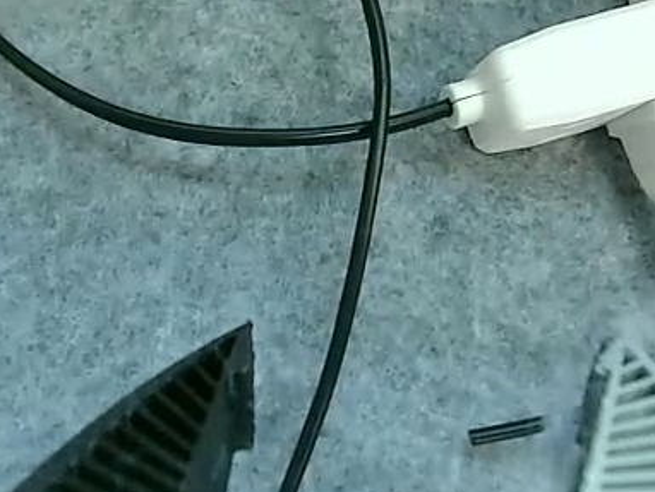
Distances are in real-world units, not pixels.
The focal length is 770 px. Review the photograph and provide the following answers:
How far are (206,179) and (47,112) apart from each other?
3.8cm

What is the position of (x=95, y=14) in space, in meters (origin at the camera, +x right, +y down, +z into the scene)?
(-0.054, -0.054, 0.178)

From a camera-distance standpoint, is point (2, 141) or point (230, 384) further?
point (2, 141)

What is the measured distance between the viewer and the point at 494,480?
0.166m

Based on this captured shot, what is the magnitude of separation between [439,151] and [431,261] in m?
0.027

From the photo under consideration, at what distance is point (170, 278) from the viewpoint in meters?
0.166

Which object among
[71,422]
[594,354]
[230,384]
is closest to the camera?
[230,384]

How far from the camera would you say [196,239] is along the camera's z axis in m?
0.169

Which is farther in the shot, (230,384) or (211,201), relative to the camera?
(211,201)

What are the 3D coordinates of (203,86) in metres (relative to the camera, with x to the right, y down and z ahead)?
(-0.029, -0.037, 0.178)

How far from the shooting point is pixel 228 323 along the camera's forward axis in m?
0.165

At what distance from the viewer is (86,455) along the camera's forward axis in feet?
0.317

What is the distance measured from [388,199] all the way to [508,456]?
62 mm

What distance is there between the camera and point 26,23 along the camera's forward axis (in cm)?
17.5

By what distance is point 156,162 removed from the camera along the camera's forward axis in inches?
6.76

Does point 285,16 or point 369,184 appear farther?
point 285,16

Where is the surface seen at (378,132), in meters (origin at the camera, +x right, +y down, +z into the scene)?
(0.011, -0.024, 0.163)

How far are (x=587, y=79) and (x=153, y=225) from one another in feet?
0.316

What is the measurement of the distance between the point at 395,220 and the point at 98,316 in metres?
0.068

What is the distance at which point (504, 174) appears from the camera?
184 mm

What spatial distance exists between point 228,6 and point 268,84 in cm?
2.2

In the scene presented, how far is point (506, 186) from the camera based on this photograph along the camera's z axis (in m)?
0.183

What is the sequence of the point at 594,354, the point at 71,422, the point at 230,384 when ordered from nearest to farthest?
the point at 230,384 → the point at 71,422 → the point at 594,354
